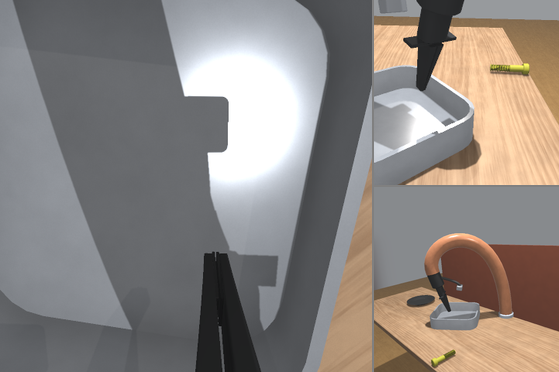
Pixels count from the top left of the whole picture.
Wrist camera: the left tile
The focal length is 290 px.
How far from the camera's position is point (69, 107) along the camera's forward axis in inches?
8.05

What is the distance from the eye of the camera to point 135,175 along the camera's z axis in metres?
0.210

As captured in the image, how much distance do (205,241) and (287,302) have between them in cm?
7.3

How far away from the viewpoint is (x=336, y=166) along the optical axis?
0.506ft

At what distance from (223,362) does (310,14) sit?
0.243m

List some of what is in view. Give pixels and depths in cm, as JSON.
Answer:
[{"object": "bin", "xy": [154, 174], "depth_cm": 20.8}]

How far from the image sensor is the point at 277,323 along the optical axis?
8.46 inches

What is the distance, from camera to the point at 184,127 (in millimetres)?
199

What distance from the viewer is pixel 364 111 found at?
13.2cm

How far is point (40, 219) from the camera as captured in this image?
0.225 meters

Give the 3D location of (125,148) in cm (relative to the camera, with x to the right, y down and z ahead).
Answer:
(-4.3, -2.7, 20.6)

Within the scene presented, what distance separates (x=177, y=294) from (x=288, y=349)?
0.086 meters

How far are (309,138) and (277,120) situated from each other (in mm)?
25

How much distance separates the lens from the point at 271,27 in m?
0.181

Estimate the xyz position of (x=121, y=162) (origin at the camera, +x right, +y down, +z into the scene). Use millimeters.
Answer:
(-46, -17, 209)
